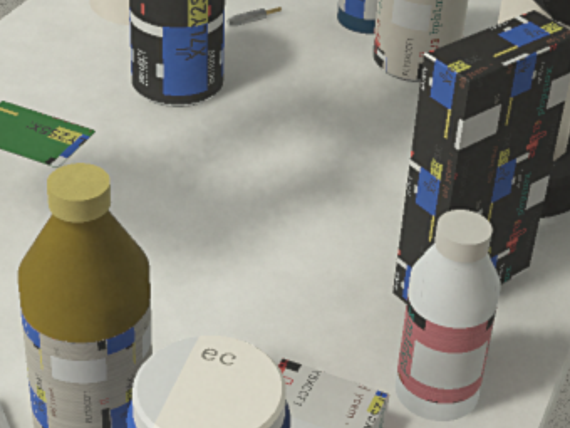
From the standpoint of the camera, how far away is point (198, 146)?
0.947 m

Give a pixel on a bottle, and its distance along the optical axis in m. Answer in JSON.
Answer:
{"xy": [84, 329], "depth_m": 0.617}

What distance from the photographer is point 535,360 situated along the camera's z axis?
0.784 metres

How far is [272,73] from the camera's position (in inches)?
40.71

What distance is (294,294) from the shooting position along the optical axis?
0.822m

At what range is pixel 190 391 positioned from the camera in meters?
0.546

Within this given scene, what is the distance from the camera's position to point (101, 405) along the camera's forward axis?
65.2 centimetres
